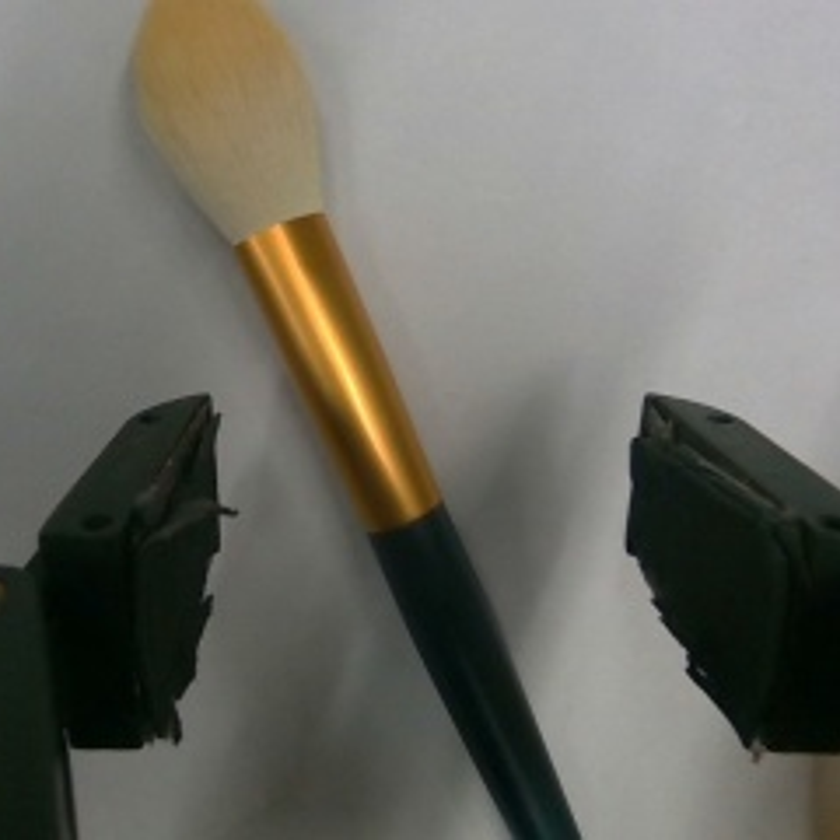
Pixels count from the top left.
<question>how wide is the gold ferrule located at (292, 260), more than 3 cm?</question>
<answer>nope</answer>
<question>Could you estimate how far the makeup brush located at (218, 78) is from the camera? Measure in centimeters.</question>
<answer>10.1</answer>
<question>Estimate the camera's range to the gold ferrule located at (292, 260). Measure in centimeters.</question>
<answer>10.6</answer>
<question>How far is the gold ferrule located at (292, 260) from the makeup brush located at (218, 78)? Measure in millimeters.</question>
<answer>26</answer>
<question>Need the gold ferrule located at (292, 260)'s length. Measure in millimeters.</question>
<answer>46</answer>
